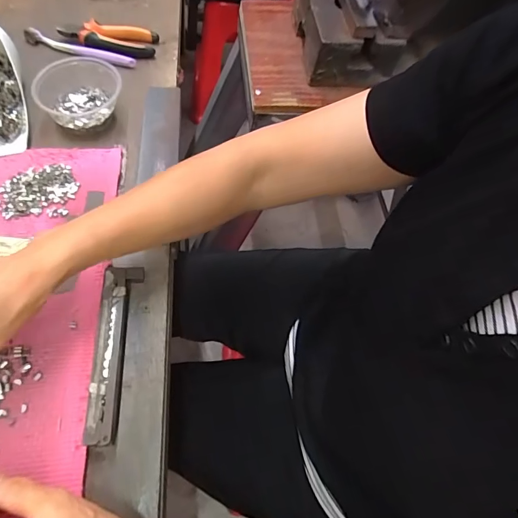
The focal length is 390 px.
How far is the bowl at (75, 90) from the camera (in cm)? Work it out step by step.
Opposite edges: (30, 90), (121, 90)
Real size across the line of sight ~ 11.7 cm
Size in the image = 121 - 30 = 91 px
Depth = focal length * real size / size in the image = 390 * 11.7 / 91 = 50.1 cm
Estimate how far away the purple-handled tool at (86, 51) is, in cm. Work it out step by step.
Opposite edges: (23, 34), (134, 67)
Real size across the line of sight ~ 17.4 cm
Size in the image = sqrt((134 - 23)**2 + (67 - 34)**2) = 116 px
Depth = focal length * real size / size in the image = 390 * 17.4 / 116 = 58.5 cm
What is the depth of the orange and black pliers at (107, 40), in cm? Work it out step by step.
Opposite edges: (57, 28), (155, 52)
Real size across the line of sight ~ 15.6 cm
Size in the image = sqrt((155 - 57)**2 + (52 - 28)**2) = 101 px
Depth = focal length * real size / size in the image = 390 * 15.6 / 101 = 60.2 cm
